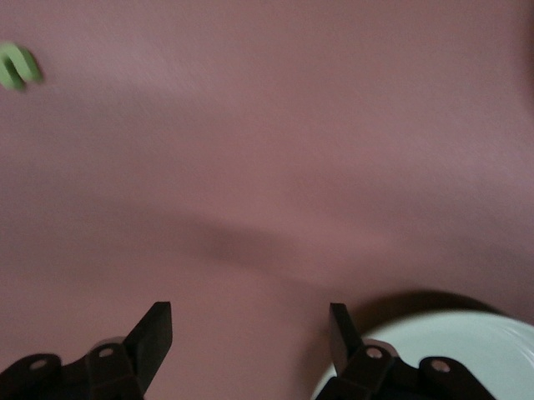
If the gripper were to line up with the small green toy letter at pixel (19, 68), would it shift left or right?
left
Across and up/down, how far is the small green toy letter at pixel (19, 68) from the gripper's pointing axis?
left 6.0 inches; up 5.7 inches
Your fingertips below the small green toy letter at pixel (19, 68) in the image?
yes
